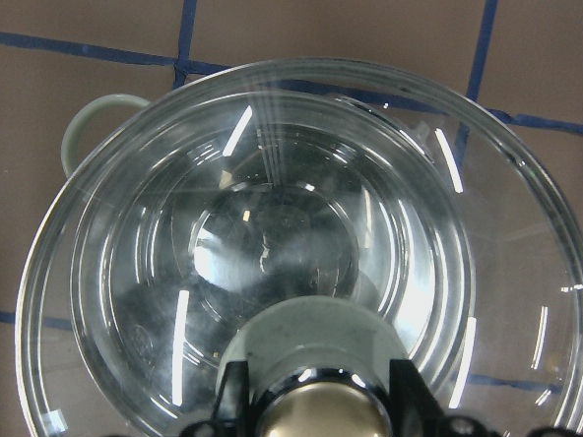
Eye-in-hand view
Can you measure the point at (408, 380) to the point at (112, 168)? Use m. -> 0.139
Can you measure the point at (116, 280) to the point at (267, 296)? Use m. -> 0.113
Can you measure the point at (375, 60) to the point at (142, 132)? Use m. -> 0.250
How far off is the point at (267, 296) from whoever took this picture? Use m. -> 0.311
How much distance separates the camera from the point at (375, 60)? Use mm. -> 377
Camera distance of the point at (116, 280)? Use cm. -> 22.6
